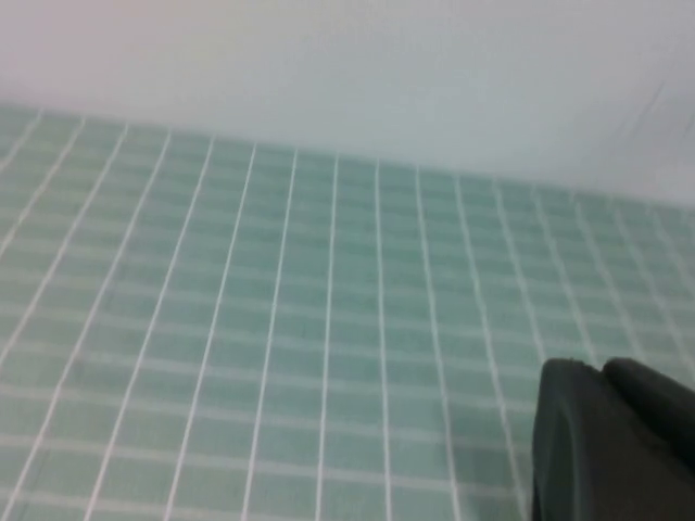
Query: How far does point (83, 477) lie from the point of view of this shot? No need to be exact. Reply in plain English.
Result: The camera sees point (83, 477) at a depth of 16 in.
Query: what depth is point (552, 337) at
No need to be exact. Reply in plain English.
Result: Point (552, 337) appears at a camera distance of 22 in.
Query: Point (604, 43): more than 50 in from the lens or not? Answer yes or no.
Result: No
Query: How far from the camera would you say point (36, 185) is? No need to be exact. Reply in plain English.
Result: Point (36, 185) sits 23 in from the camera.
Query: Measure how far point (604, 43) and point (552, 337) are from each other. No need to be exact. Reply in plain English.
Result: The Euclidean distance from point (604, 43) to point (552, 337) measures 11 in.
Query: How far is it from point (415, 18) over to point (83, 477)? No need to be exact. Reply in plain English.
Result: distance from point (415, 18) to point (83, 477) is roughly 19 in
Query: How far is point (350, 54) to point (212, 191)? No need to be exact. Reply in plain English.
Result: In the real scene, point (350, 54) and point (212, 191) are separated by 7 in, point to point.
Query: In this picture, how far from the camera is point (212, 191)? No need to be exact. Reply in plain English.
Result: From the viewpoint of this photo, point (212, 191) is 25 in away.
